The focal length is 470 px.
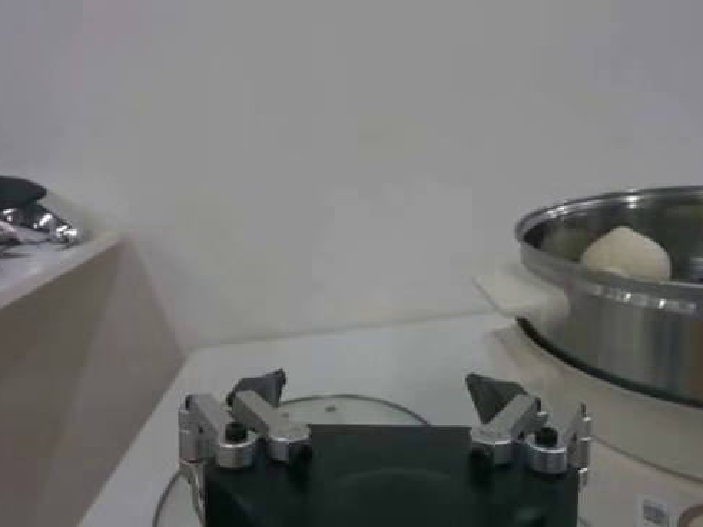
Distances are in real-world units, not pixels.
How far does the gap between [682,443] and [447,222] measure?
455 mm

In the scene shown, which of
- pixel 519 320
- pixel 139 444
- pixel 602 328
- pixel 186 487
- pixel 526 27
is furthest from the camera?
pixel 526 27

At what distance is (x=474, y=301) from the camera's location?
0.73 meters

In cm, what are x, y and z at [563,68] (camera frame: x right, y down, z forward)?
(28.6, -26.3, 62.7)

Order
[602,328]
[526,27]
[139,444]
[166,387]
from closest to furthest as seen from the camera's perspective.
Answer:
[602,328] < [139,444] < [526,27] < [166,387]

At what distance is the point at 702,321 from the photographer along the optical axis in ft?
0.80

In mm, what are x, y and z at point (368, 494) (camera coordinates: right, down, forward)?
(5, 64, 129)

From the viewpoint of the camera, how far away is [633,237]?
16.45 inches

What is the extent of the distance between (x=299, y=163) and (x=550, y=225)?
0.37 metres

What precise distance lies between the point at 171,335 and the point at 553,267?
2.034ft

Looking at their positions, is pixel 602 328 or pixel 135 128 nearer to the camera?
pixel 602 328

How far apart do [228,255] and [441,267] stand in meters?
0.32

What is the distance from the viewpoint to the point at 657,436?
284mm

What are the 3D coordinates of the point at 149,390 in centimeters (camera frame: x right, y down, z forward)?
(-33.5, 21.0, 78.4)

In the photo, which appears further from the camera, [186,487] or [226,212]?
[226,212]

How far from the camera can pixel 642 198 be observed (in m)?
0.45

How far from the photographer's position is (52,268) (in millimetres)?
547

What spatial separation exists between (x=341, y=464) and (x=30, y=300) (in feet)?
2.51

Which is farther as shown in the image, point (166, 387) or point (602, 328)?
point (166, 387)

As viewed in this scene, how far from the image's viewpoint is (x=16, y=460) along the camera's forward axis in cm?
82.3

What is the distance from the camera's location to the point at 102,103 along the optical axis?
642mm

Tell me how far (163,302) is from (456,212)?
0.47 meters

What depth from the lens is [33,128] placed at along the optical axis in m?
0.65
